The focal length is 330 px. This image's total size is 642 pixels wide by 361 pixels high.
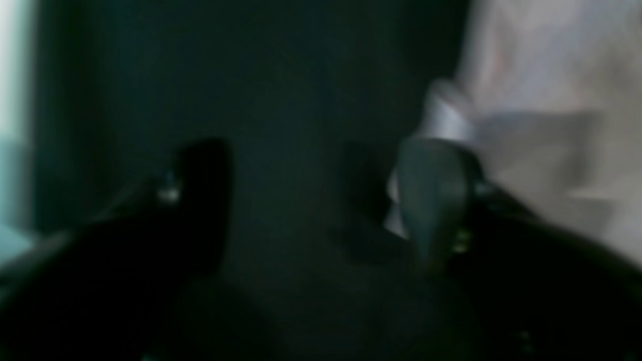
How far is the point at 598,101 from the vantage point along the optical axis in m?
0.146

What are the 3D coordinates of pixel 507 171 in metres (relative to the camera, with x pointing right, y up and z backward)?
(0.099, 0.005, -0.172)

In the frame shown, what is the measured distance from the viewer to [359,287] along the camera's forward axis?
24.4 centimetres

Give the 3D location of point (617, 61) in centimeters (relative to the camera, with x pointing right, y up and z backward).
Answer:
(13.0, 5.2, -13.8)

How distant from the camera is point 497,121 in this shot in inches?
6.54

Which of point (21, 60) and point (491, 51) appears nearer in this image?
point (491, 51)

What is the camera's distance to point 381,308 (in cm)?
24.2

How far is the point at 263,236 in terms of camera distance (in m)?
0.271

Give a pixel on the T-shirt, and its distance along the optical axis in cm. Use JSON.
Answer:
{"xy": [562, 106], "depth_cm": 15.2}

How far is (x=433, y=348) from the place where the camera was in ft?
0.770

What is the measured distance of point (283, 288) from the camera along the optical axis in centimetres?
28.2

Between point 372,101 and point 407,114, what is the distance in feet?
0.071

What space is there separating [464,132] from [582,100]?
53 millimetres

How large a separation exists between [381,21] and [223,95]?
0.124m

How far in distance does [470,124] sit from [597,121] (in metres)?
0.054

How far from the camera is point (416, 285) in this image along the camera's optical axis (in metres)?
0.222

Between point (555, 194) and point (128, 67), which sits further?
point (128, 67)

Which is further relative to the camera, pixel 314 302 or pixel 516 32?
pixel 314 302
